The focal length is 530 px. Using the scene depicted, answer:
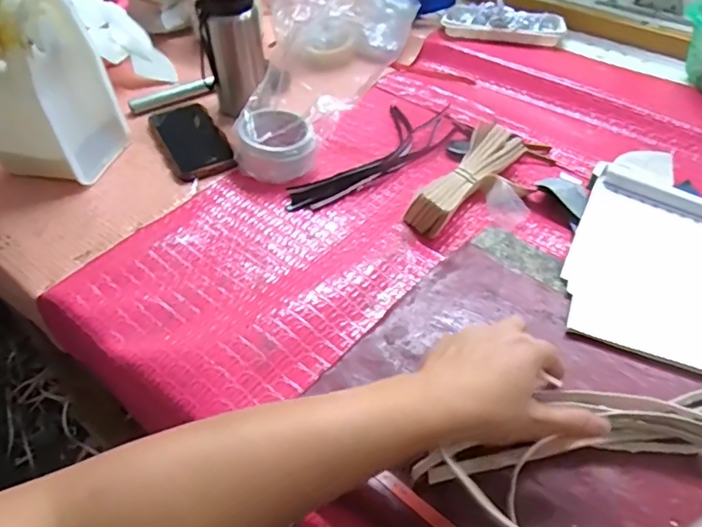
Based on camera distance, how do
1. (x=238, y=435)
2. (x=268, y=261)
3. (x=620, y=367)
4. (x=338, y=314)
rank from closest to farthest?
1. (x=238, y=435)
2. (x=620, y=367)
3. (x=338, y=314)
4. (x=268, y=261)

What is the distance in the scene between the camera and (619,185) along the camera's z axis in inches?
22.08

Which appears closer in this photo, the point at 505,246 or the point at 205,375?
the point at 205,375

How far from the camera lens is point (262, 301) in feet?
1.705

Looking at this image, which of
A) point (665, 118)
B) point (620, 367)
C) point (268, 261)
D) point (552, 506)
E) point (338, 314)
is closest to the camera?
point (552, 506)

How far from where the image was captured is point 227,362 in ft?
1.529

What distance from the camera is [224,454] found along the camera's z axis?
269mm

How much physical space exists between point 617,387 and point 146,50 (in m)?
0.763

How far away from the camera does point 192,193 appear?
64.0cm

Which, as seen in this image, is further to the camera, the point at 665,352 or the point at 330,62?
the point at 330,62

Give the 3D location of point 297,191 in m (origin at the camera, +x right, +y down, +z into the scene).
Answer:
(-0.063, -0.086, 0.630)

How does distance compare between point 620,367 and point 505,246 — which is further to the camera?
point 505,246

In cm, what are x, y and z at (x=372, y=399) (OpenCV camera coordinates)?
(1.2, 7.8, 30.7)

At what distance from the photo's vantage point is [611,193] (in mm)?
563

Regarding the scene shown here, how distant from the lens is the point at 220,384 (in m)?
0.453

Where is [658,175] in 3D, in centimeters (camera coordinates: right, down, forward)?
(35.1, -10.0, 60.9)

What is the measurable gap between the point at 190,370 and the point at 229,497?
21.8 cm

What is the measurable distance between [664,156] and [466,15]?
1.306ft

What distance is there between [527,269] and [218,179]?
37.6 centimetres

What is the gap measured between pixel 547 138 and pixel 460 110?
12.3 cm

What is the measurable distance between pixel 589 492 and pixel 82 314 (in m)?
0.456

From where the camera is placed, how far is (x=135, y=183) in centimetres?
64.3

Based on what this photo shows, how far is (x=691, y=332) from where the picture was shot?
17.96 inches
